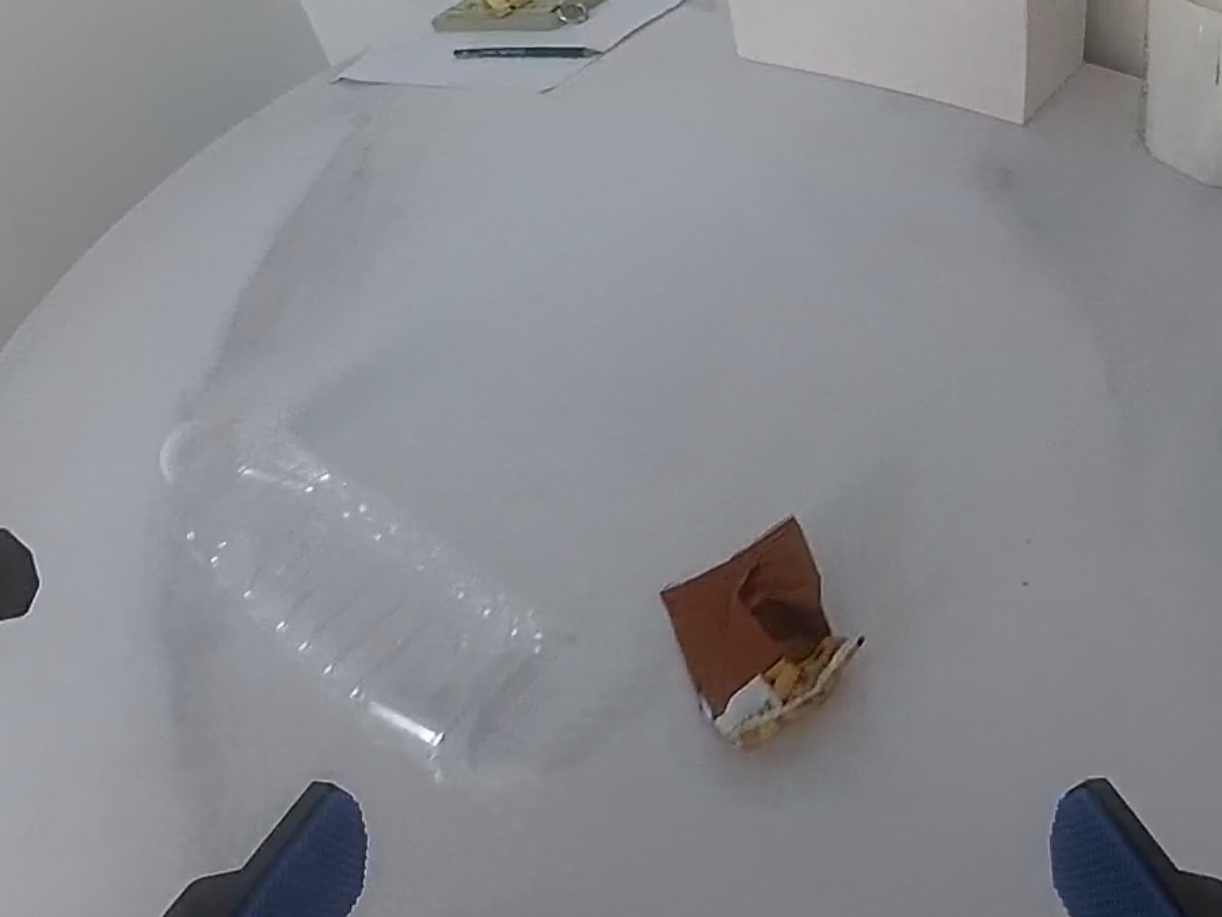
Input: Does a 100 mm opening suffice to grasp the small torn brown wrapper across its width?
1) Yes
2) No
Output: 1
